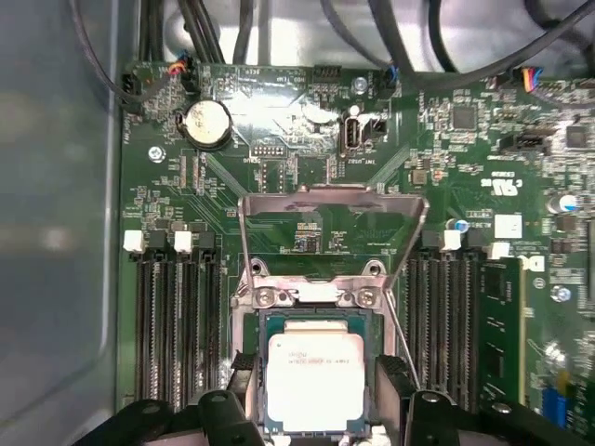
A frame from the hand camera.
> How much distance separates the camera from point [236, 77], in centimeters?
17.6cm
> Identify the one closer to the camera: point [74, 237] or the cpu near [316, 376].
Point [74, 237]
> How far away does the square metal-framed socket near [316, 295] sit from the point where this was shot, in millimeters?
169mm
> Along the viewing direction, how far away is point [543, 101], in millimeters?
183mm
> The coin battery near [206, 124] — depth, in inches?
6.6in
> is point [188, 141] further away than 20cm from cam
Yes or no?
No
